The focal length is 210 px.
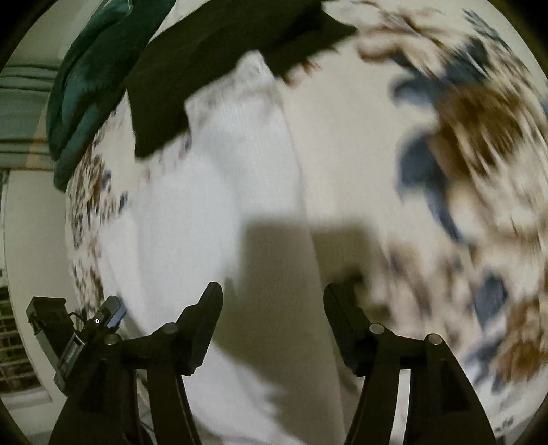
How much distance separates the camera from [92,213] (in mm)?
304

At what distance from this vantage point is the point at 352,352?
67 mm

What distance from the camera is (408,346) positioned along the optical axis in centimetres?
6.1

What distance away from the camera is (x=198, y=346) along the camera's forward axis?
72 millimetres

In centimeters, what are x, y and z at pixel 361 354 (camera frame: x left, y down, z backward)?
(-3.3, 4.6, -6.5)

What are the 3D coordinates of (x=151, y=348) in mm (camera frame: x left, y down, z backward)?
(46, 44, -60)

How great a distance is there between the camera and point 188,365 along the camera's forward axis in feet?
0.198

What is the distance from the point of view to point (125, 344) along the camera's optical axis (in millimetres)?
60

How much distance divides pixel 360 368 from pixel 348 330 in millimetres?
17

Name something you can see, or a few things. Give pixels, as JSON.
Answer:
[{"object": "white garment", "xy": [219, 191]}, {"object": "black garment", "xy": [212, 58]}, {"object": "dark green blanket", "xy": [92, 75]}]

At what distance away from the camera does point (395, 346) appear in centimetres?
6.1

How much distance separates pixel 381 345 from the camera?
0.204 ft

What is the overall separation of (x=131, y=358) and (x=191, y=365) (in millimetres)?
24
